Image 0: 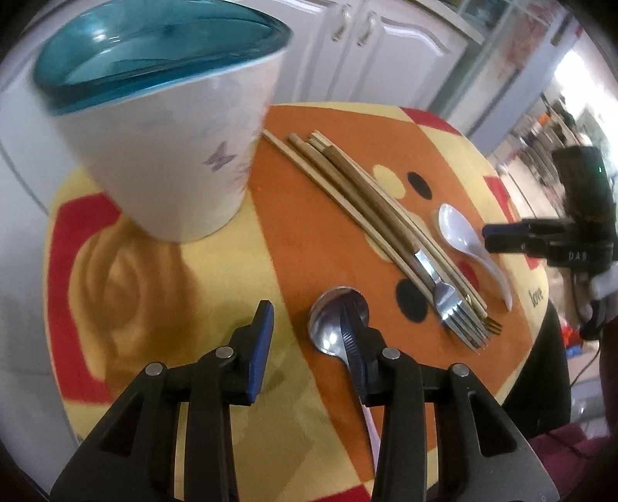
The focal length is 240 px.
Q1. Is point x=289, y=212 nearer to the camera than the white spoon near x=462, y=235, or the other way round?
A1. That would be point x=289, y=212.

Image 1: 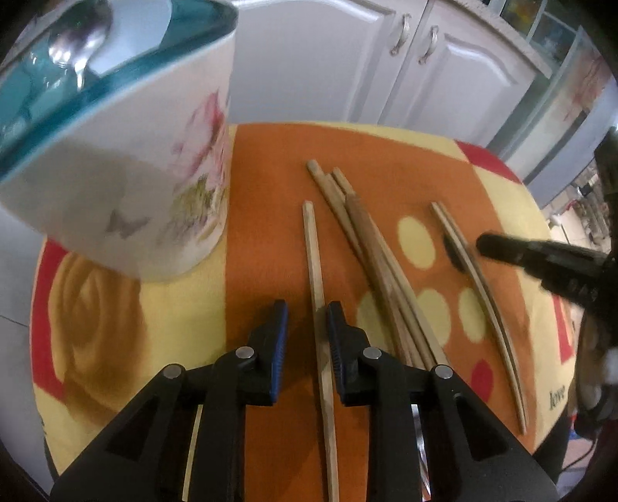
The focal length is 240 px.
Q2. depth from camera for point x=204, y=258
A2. It's about 13.3cm away.

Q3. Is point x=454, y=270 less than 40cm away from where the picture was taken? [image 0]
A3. yes

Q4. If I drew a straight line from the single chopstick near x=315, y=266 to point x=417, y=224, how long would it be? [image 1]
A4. roughly 9.0cm

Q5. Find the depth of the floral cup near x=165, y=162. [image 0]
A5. Roughly 7.4cm from the viewpoint.

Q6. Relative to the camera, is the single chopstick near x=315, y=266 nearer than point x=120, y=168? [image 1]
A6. no

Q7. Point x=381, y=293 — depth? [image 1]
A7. 13.5cm.

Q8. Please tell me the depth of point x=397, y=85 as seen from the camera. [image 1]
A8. The depth is 41.7cm.

